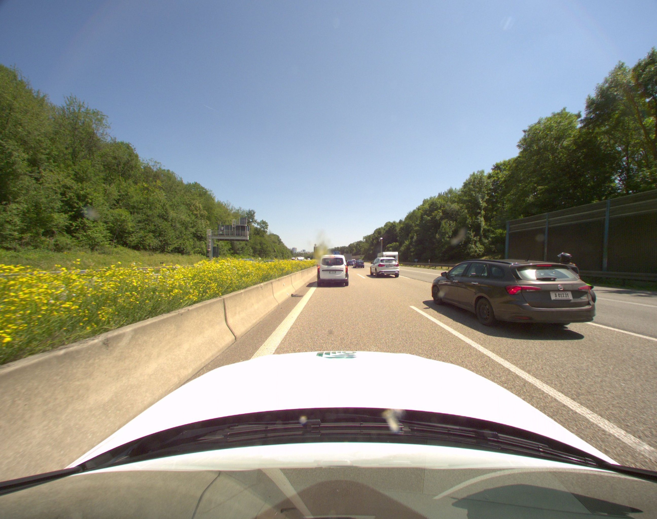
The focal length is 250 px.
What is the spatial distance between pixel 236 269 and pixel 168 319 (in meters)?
2.86

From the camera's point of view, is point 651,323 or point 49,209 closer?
point 651,323

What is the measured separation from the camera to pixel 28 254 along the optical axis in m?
22.5

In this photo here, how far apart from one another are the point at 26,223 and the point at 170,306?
36.3 meters

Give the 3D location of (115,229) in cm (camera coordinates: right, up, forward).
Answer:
(-3325, 422, 3754)

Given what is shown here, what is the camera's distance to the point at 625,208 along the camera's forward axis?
13.4 meters

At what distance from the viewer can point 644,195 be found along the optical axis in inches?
493

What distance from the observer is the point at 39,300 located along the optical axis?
2080 millimetres

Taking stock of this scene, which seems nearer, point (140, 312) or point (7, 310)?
point (7, 310)

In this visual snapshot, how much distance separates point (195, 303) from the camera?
152 inches

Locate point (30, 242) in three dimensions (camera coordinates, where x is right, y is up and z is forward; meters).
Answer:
(-31.55, 1.62, 25.65)

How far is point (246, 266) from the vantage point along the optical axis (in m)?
7.18

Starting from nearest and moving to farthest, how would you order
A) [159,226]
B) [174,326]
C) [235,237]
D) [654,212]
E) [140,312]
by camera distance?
1. [140,312]
2. [174,326]
3. [654,212]
4. [159,226]
5. [235,237]

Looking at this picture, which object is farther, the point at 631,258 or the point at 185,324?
the point at 631,258

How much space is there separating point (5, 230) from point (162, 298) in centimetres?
3537

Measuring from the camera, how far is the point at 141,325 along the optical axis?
8.82 ft

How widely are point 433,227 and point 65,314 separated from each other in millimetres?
57478

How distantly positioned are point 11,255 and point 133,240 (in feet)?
62.2

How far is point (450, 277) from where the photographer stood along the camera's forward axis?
23.8 ft

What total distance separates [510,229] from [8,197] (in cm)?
4995

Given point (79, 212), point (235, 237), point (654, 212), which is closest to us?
point (654, 212)

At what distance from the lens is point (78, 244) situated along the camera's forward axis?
3182 cm

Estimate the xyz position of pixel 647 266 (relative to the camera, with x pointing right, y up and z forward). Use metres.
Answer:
(15.72, -0.44, 12.28)
